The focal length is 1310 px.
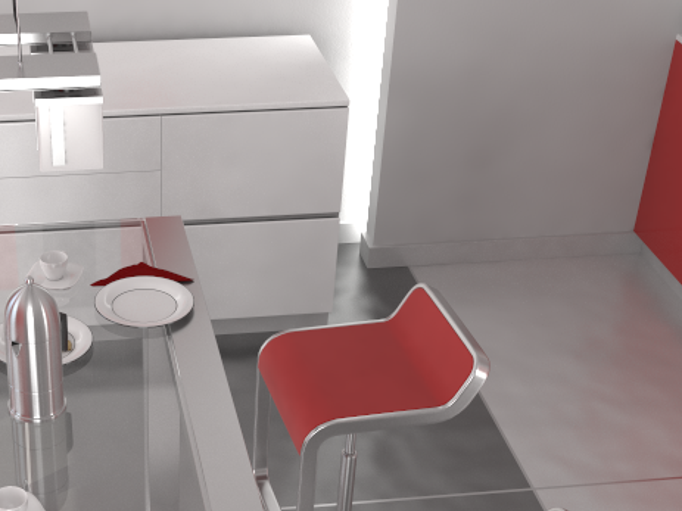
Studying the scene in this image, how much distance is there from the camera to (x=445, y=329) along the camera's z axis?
3.12 meters

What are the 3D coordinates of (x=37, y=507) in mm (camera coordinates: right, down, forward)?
(-516, 429, 2169)

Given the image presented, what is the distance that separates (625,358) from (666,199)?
2.35 ft

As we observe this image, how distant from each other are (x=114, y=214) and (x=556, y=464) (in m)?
1.60

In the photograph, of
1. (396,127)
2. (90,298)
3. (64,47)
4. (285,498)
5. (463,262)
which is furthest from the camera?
(463,262)

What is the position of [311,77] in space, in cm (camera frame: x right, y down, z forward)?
(-10, -58, 437)

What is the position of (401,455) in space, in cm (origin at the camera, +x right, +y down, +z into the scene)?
(19, 62, 405)

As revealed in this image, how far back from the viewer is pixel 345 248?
5.21 meters

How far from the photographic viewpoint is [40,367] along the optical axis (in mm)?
2346

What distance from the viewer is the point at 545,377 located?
450 centimetres

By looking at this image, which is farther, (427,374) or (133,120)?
(133,120)

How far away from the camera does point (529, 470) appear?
4.03m

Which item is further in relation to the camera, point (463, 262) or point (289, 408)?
point (463, 262)

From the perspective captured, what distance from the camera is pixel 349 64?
16.1 feet

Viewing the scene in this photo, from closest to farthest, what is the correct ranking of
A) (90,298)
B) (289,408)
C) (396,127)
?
(90,298) → (289,408) → (396,127)

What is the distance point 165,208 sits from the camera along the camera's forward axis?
13.9 ft

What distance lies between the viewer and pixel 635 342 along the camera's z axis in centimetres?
474

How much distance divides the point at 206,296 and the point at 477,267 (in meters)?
1.21

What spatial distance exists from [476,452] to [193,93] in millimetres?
1438

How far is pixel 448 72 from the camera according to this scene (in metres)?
4.78

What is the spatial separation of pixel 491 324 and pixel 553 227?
24.5 inches

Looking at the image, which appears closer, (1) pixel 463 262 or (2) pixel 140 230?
(2) pixel 140 230

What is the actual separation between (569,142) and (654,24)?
0.50 meters
